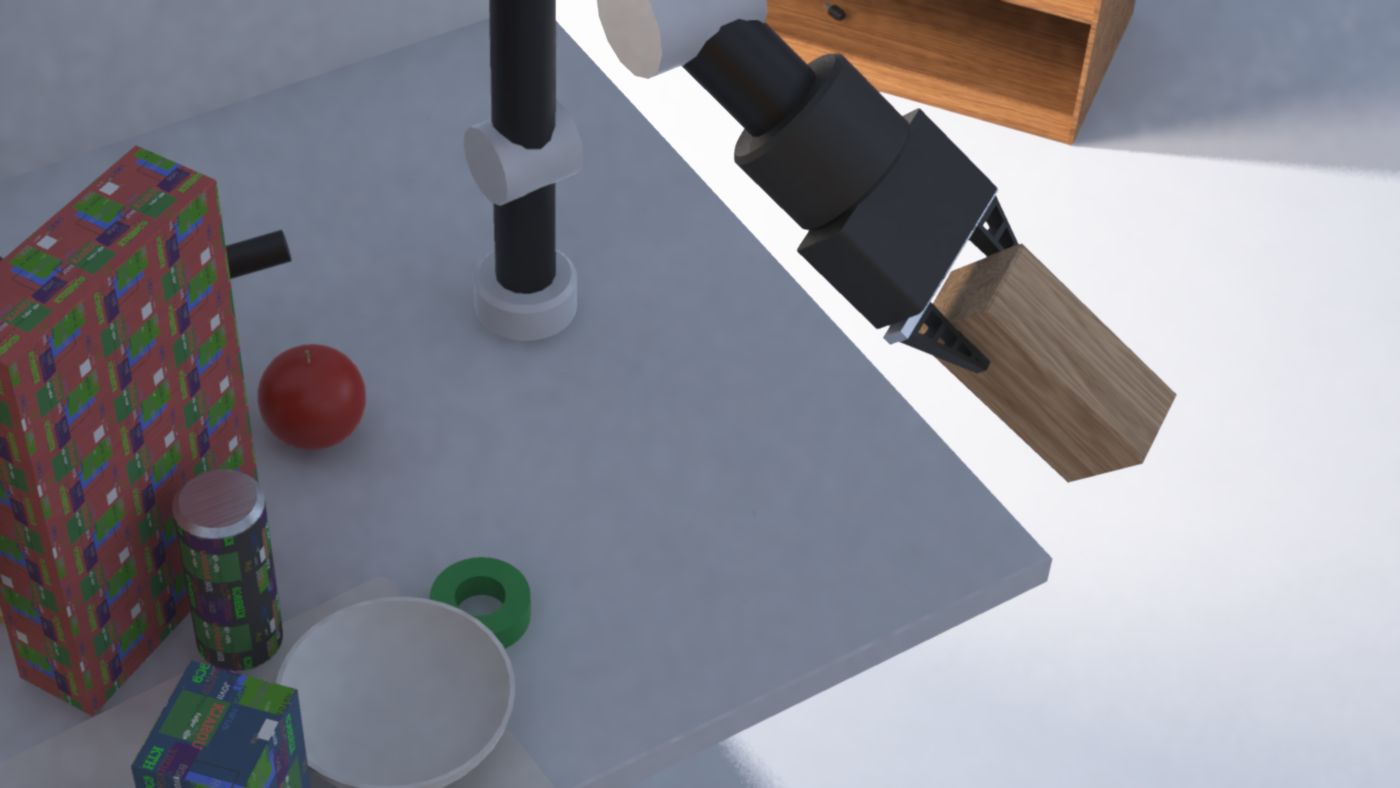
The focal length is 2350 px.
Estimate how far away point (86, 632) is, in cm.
136.8
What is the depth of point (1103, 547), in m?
2.424
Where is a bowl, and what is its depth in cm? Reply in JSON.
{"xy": [399, 693], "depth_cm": 143.0}
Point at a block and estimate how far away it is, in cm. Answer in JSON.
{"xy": [1053, 366], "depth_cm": 114.0}
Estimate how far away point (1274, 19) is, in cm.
306.8
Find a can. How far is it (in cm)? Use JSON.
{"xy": [228, 569], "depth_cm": 136.7}
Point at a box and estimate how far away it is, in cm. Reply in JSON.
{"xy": [112, 419], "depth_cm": 130.4}
